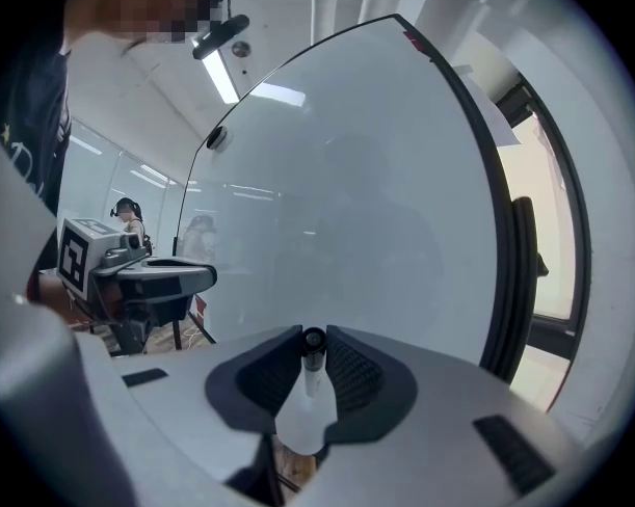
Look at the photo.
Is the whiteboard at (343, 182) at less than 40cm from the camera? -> Yes.
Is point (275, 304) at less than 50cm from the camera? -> Yes.
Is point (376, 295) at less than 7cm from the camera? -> No.
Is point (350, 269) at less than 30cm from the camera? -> Yes.
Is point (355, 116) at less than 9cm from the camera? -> No.
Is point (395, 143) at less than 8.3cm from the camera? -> No.
